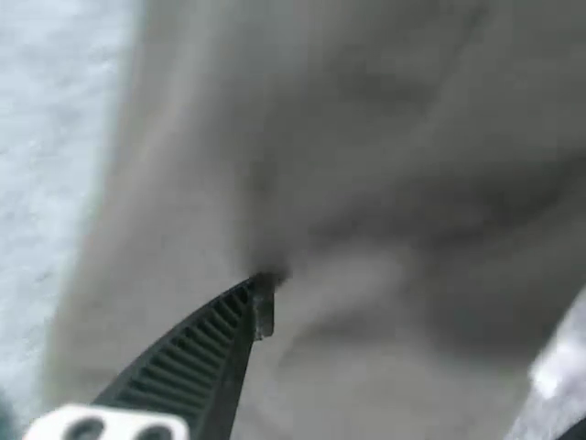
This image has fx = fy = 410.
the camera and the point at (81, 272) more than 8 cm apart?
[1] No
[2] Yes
[2] Yes
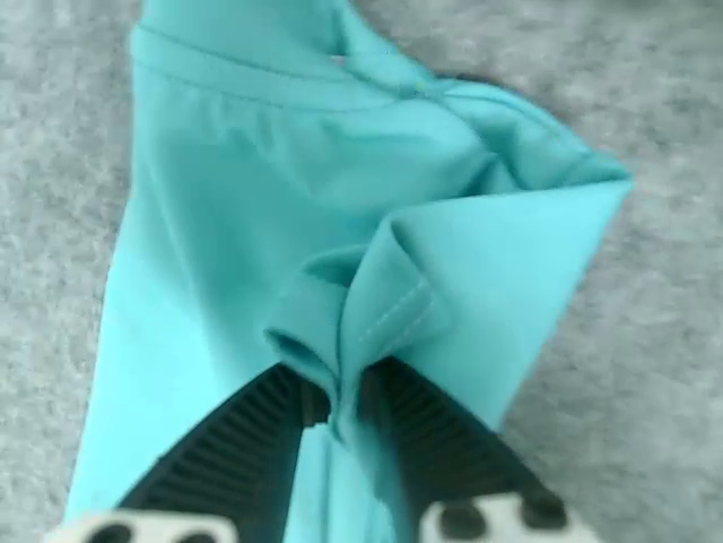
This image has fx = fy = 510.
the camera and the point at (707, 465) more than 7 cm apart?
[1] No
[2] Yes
[2] Yes
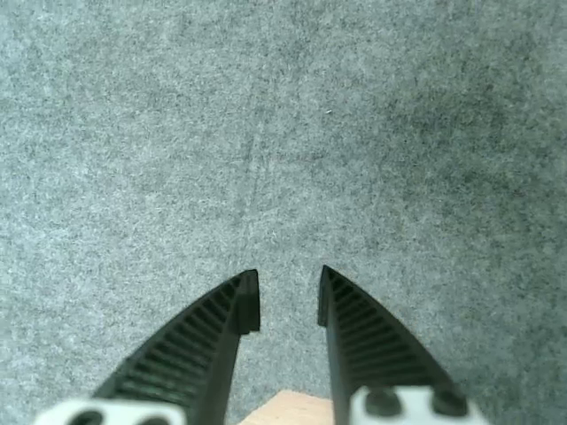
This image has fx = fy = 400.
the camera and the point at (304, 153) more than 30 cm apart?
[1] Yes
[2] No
[2] No
